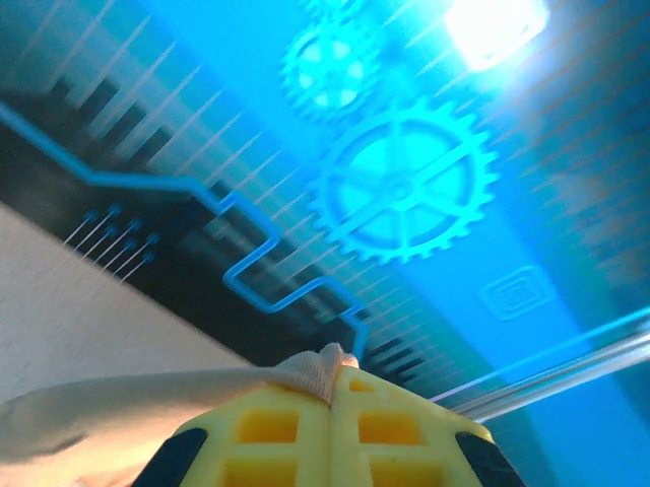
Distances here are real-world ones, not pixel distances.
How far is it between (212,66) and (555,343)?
83.5 centimetres

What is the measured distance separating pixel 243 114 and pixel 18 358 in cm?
44.4

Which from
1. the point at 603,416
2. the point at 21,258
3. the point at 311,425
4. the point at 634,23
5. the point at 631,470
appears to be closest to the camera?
the point at 311,425

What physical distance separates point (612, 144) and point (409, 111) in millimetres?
307

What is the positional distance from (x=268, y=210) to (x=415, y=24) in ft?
1.086

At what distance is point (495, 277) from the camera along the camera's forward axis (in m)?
0.721

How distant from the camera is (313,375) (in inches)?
3.24

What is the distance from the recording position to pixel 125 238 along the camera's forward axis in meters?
0.656

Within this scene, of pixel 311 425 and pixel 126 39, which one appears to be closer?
pixel 311 425

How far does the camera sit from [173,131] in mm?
551

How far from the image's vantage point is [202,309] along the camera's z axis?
759 millimetres

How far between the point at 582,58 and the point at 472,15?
158 millimetres

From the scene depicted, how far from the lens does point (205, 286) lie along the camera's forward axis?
2.375 ft

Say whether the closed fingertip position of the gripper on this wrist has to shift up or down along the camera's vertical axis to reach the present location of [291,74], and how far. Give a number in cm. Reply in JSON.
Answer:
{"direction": "up", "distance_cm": 25.1}

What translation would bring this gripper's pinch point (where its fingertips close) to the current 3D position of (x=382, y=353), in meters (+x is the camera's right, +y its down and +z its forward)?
(0.122, 0.203, 0.753)

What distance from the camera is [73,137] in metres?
0.552

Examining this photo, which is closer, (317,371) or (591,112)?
(317,371)

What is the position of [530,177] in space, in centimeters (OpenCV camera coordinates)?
(31.4, -10.1, 60.0)

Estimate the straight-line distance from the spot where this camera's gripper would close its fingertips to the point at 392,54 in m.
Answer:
0.491

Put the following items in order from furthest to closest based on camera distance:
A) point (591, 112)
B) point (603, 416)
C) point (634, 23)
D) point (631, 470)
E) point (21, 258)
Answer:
point (603, 416) > point (631, 470) > point (21, 258) > point (591, 112) > point (634, 23)

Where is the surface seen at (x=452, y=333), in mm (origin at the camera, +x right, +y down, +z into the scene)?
(262, 186, 810)

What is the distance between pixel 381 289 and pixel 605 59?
0.473 m

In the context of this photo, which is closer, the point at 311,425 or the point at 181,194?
the point at 311,425

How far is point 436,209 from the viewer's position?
2.079 feet

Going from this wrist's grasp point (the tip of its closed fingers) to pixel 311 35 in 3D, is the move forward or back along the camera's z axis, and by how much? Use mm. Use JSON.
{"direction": "forward", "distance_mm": 387}

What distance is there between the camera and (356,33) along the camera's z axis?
0.480 meters

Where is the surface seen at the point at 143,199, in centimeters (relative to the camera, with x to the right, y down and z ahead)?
(-28.2, -6.8, 61.3)
